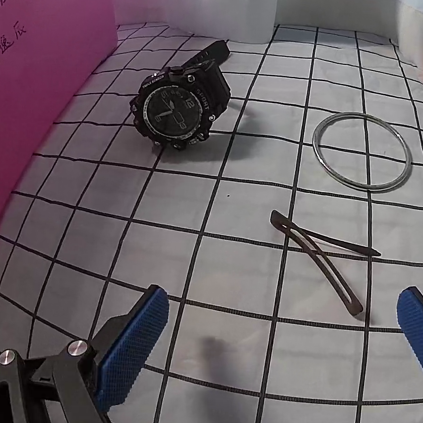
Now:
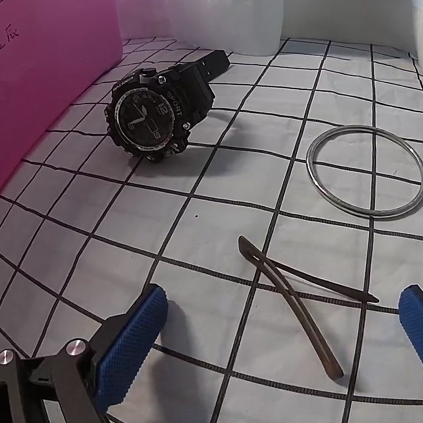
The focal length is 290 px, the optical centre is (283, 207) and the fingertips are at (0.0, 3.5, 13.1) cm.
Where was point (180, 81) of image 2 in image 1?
[206, 79]
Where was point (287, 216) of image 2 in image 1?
[303, 192]
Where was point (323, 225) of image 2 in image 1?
[331, 198]
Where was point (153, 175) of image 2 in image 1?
[180, 161]
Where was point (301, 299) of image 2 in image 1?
[326, 256]
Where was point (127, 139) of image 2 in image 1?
[155, 130]
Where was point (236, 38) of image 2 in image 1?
[233, 28]
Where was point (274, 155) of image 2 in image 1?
[285, 140]
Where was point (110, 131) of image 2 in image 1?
[134, 122]
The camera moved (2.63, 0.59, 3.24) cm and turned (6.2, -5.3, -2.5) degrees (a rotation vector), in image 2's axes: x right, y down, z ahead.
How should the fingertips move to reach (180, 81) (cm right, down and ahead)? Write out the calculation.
Match in image 1: (206, 79)
Lens distortion: significant, but it mostly cancels in the depth
Corrected for the turn = (206, 79) rotated by (-6.2, 5.3, 2.5) degrees = (241, 114)
Parallax in x = 241 - 180 = 61 px
Pixels from centre = 241 - 283 = -42 px
Depth = (focal length * move right - pixels from centre * move ahead) / parallax = (290 * 2.63 - (-42) * 3.24) / 61 = (762.7 - (-136.08)) / 61 = 898.78 / 61 = 14.7 cm
Right of the camera ~ -5.9 cm
Down from the camera ~ -7.2 cm
From the fingertips = (right, down, depth) - fingertips = (-5.9, -7.2, 14.7) - (0.0, 3.5, 13.1) = (-5.9, -10.7, 1.6) cm
Would closing now pinch that exact spot? no
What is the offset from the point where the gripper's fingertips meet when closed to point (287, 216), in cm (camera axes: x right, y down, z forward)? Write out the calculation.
Match in image 1: (303, 192)
Lens distortion: small
Corrected for the turn = (303, 192) rotated by (-6.2, 5.3, 2.5) degrees = (330, 225)
Parallax in x = 330 - 287 = 43 px
Pixels from centre = 330 - 283 = 47 px
Depth = (focal length * move right - pixels from centre * move ahead) / parallax = (290 * 2.63 - 47 * 3.24) / 43 = (762.7 - 152.28) / 43 = 610.42 / 43 = 14.2 cm
Right of the camera = (x - centre x) * depth / focal length = (287 - 283) * 14.2 / 290 = 0.2 cm
Down from the camera = (y - centre y) * depth / focal length = (216 - 207) * 14.2 / 290 = 0.4 cm
From the fingertips = (right, down, depth) - fingertips = (0.2, 0.4, 14.2) - (0.0, 3.5, 13.1) = (0.2, -3.1, 1.1) cm
Would closing now pinch that exact spot? no
